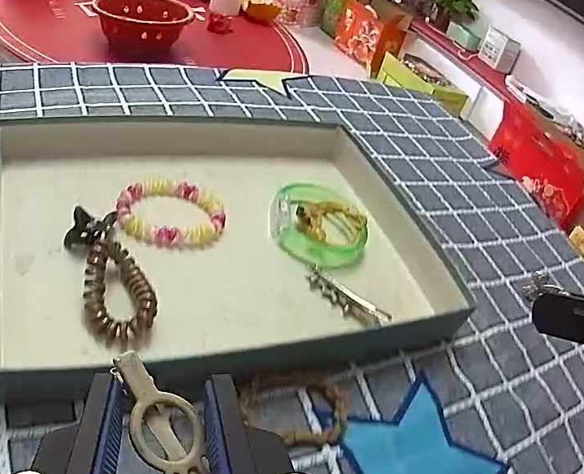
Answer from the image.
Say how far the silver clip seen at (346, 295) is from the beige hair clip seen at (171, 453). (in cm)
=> 21.3
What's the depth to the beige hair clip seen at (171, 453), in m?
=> 0.117
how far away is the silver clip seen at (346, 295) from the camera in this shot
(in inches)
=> 12.6
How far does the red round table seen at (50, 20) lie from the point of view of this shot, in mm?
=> 841
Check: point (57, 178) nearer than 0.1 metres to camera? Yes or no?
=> No.
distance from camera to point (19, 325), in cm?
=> 23.3
